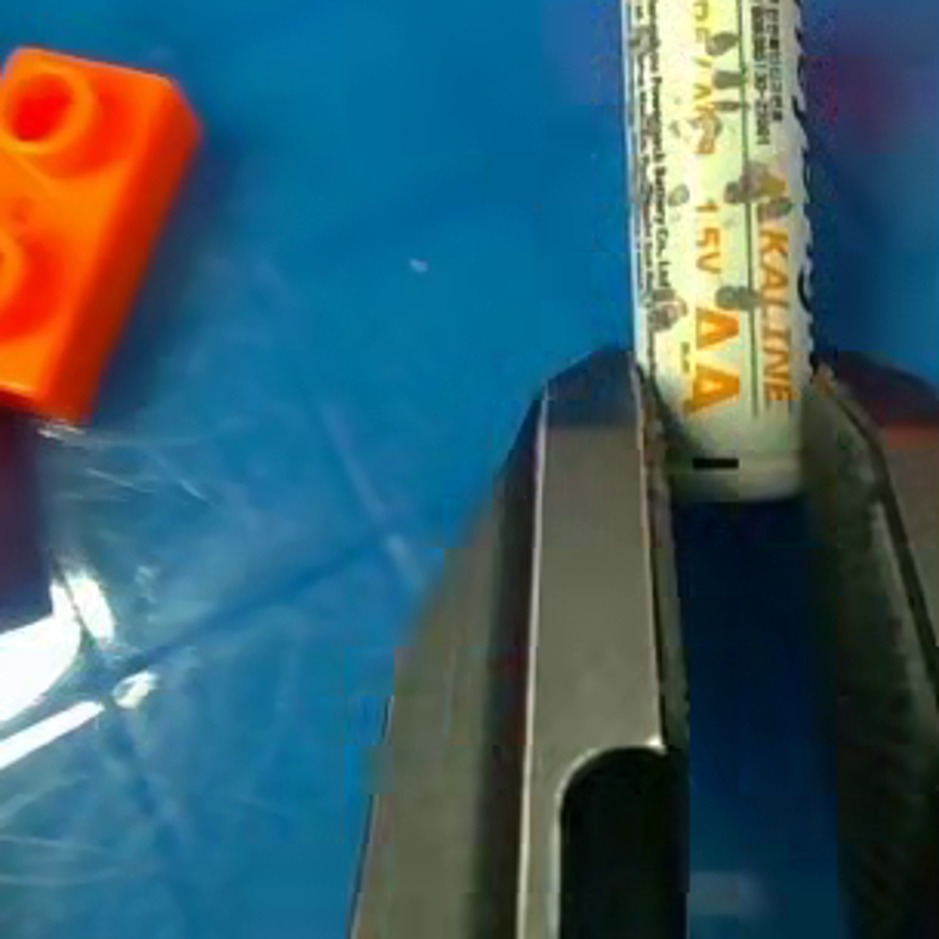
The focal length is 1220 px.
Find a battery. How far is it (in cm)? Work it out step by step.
Position in the image: (712, 164)
Edges: (630, 186), (805, 180)
Apparent size = √((805 − 630)² + (186 − 180)²) = 175 px
Actual size ≈ 1.4 cm
Depth = focal length × actual size ÷ apparent size = 1220 × 1.4 ÷ 175 = 9.8 cm
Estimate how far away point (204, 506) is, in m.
0.11
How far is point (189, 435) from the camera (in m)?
0.11
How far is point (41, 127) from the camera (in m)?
0.11
